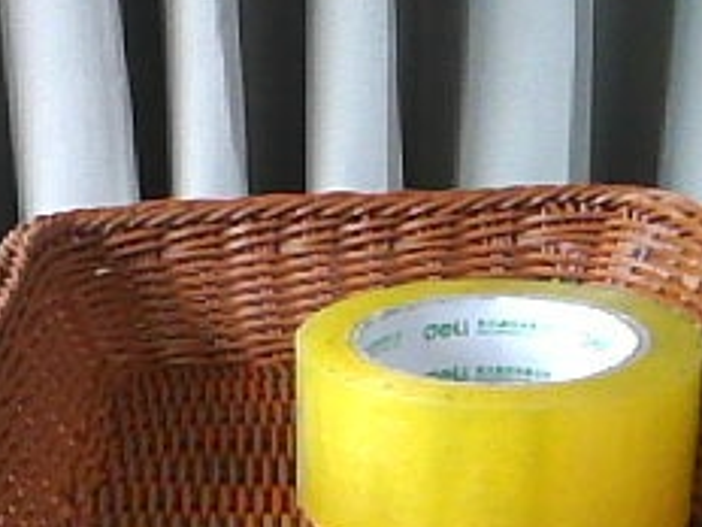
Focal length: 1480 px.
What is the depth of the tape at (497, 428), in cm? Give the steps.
Real span ≈ 10.5 cm
Edges: (298, 430), (697, 430)
Span in the image = 697 - 298 = 399 px
Depth = focal length · real span / span in the image = 1480 · 10.5 / 399 = 38.9 cm
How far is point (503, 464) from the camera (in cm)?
36.7
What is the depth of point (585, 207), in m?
0.546
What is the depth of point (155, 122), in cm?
77.8
